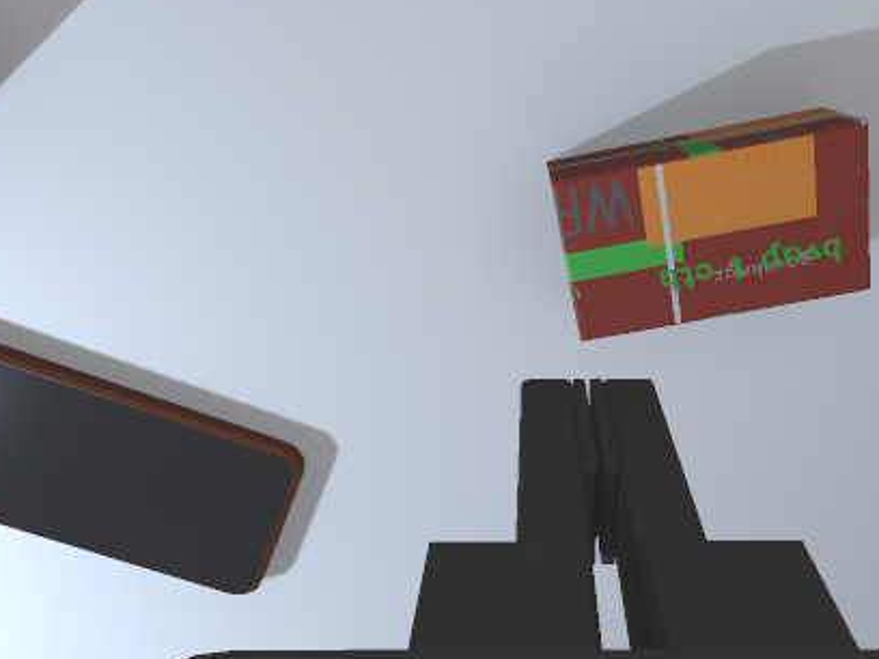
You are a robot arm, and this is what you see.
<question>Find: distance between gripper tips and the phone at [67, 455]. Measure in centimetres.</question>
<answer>around 20.0 centimetres</answer>
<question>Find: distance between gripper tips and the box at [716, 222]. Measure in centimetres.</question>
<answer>around 7.6 centimetres</answer>
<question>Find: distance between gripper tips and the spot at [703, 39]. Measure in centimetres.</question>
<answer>around 12.1 centimetres</answer>
